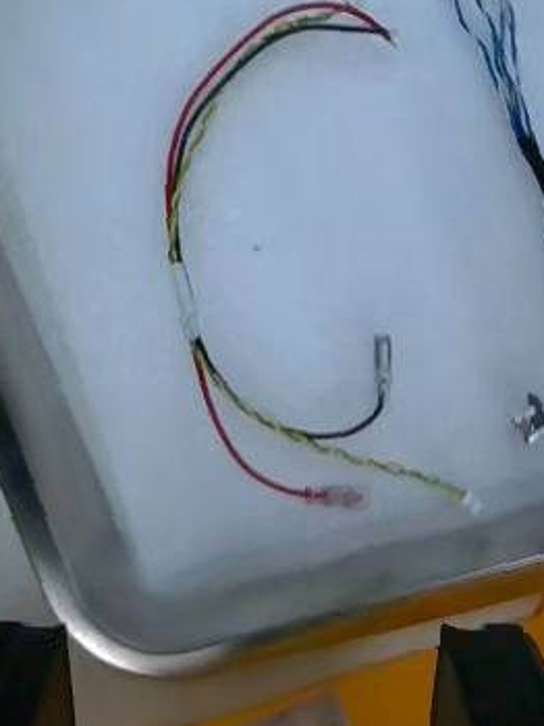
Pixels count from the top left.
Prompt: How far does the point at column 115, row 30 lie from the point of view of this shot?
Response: 231 millimeters

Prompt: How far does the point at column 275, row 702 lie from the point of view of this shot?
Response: 298 millimeters

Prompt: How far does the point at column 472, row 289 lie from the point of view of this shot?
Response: 252 millimeters

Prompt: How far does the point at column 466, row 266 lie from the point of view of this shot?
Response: 250 millimeters

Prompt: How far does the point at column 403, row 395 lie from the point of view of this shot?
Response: 262 millimeters

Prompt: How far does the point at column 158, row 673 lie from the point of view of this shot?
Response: 264 millimeters

